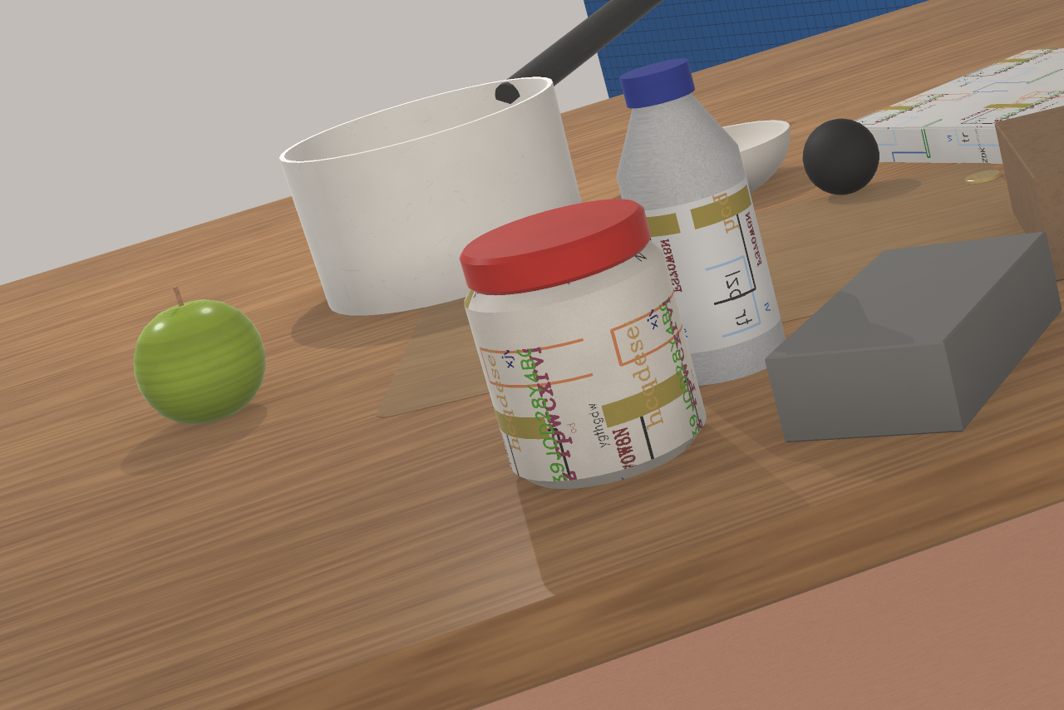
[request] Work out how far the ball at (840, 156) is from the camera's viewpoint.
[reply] ~109.7 cm.
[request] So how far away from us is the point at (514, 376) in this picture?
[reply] ~76.1 cm.
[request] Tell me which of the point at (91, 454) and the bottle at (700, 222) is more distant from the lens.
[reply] The point at (91, 454).
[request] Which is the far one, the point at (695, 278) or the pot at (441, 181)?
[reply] The pot at (441, 181).
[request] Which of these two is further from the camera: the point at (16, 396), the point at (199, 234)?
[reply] The point at (199, 234).
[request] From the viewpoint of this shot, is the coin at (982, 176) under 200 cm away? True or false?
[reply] True.
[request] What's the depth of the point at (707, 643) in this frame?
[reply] ~235.8 cm.
